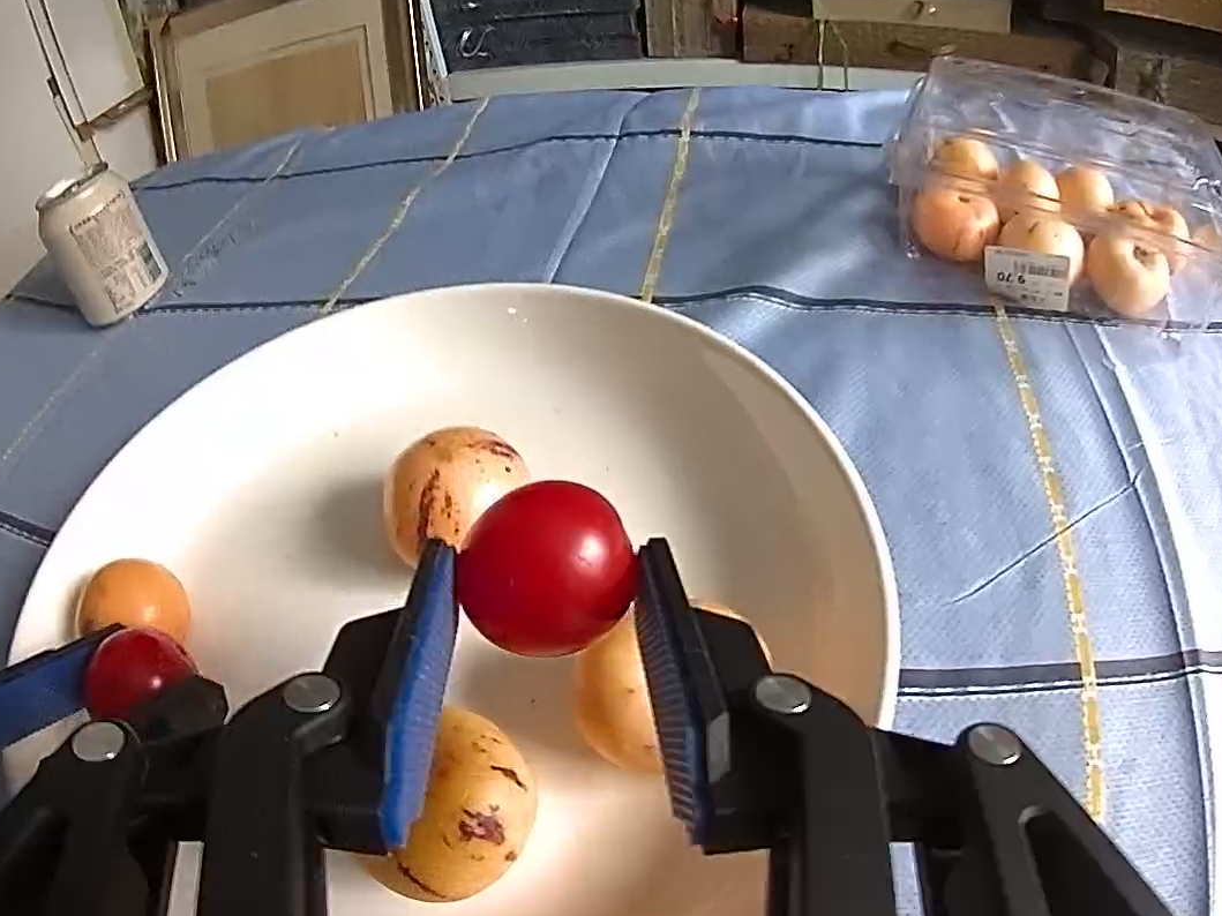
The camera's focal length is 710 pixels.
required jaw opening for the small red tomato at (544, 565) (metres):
0.031
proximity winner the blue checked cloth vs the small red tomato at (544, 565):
small red tomato
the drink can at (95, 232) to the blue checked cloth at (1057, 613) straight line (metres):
0.476
